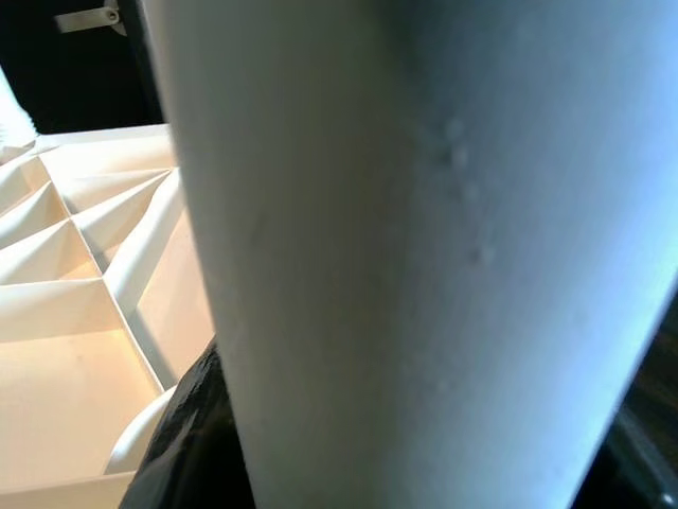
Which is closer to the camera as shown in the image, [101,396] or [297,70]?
[297,70]

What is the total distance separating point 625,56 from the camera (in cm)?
3.9

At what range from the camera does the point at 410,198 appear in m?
0.043

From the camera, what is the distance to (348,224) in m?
0.045

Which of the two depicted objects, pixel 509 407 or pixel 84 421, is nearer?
pixel 509 407

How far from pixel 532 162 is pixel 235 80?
3.1 cm

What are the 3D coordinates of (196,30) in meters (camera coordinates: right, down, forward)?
(-0.014, -0.022, 0.043)

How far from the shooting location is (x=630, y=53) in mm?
39

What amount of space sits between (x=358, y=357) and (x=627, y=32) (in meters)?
0.042

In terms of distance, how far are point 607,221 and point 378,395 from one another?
3.3 cm

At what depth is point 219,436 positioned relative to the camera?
61 mm

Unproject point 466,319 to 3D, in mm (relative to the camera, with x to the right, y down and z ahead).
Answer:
(14, 8, 48)

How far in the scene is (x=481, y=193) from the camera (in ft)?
0.139

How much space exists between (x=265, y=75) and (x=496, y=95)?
22mm

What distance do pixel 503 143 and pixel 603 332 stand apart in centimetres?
2.9

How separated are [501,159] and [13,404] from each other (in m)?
0.209

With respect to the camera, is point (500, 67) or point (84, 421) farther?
point (84, 421)

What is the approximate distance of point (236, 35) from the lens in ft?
0.135

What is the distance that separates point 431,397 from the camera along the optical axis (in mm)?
52

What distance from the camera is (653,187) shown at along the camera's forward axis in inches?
1.77

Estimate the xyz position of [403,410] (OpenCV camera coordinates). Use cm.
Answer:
(0.8, 2.1, 5.3)
